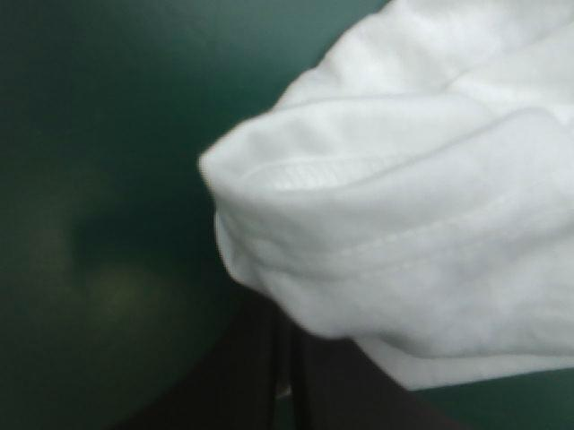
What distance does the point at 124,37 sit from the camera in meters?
0.10

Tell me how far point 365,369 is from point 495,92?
6.3 cm

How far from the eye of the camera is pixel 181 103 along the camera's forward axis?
0.339 ft

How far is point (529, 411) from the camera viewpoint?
13.4cm

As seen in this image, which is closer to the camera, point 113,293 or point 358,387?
point 358,387

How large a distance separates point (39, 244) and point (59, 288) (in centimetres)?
1.2

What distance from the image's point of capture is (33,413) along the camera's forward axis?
4.83 inches

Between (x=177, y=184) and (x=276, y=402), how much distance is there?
0.225ft

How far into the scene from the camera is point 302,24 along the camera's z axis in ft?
0.33

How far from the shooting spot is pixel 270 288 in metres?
0.10

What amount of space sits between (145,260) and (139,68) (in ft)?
0.15

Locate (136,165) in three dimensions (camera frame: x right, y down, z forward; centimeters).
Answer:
(-3.5, -0.7, 10.7)

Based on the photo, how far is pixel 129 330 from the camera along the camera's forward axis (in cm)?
11.8

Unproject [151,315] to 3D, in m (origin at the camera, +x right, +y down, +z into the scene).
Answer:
(-0.035, 0.032, 0.117)

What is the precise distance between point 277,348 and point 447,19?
0.271ft

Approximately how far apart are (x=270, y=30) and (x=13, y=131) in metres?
0.06

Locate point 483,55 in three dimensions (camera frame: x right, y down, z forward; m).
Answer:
(0.044, -0.030, 0.097)

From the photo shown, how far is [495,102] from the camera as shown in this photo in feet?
0.31

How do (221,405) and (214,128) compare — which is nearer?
(221,405)

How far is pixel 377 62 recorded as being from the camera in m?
0.10
